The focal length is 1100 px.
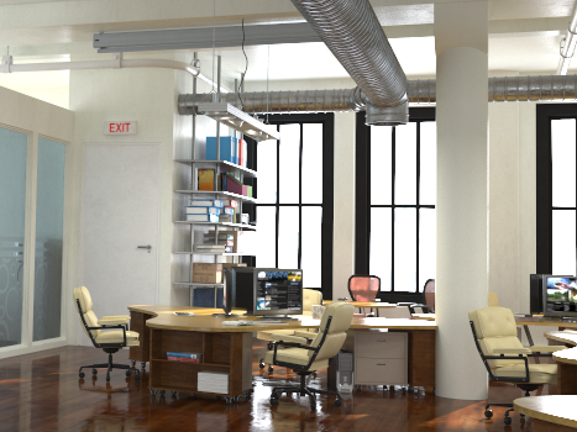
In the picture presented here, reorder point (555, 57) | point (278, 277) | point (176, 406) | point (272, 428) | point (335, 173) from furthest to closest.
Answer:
point (335, 173) > point (555, 57) > point (278, 277) > point (176, 406) > point (272, 428)

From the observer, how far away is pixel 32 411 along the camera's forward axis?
31.2ft

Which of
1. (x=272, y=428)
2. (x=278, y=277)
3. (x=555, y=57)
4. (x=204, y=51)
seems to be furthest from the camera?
(x=555, y=57)

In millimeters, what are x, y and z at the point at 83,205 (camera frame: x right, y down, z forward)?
(-2993, -143, 16209)

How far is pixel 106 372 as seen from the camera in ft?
42.3

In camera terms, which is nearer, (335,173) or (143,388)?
(143,388)

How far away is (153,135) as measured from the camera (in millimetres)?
16046

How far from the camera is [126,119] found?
16129 mm

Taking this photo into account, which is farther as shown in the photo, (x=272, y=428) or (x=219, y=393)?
(x=219, y=393)

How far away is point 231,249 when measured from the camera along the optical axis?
17.3m

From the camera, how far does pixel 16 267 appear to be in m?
14.4

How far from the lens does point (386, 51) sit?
37.9 feet

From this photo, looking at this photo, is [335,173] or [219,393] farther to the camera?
[335,173]

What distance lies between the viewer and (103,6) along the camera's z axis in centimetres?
1285

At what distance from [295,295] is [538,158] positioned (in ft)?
25.0

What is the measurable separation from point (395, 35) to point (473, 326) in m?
5.29

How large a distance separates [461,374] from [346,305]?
6.49 ft

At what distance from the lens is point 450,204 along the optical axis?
12.5 metres

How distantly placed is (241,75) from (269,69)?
1.87 feet

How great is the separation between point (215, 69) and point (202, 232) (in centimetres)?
272

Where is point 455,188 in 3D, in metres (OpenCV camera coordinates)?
(1.69, -0.30, 12.44)

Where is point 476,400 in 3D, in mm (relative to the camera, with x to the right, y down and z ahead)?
(1853, 1900, 12319)

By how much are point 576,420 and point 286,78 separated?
14.1 meters
